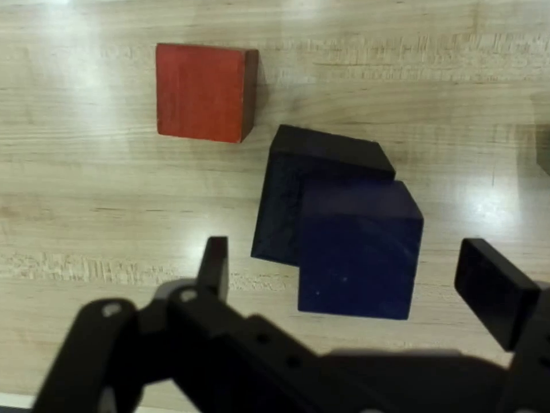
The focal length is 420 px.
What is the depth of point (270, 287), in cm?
32.4
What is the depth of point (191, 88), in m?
0.227
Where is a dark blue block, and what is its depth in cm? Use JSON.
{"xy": [361, 224], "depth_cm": 17.3}
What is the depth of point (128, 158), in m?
0.302
